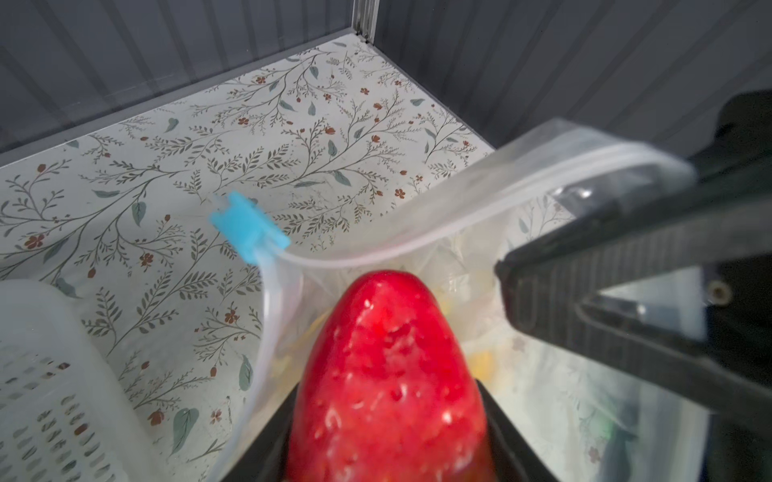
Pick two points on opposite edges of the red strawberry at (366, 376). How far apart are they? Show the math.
Real span ≈ 4.5 cm
Opposite edges: (303, 376), (471, 376)
Span in pixels = 471 − 303 = 168 px
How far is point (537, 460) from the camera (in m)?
0.062
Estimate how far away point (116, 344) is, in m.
0.261
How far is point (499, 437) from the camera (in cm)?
6.8
